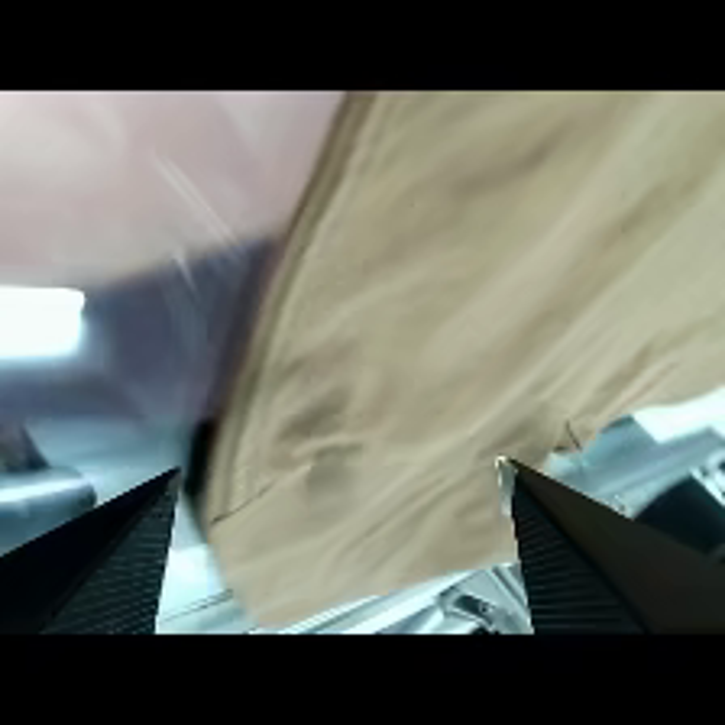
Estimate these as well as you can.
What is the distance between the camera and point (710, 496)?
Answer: 0.730m
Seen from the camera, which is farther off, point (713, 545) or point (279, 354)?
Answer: point (713, 545)
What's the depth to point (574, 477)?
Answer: 0.581m
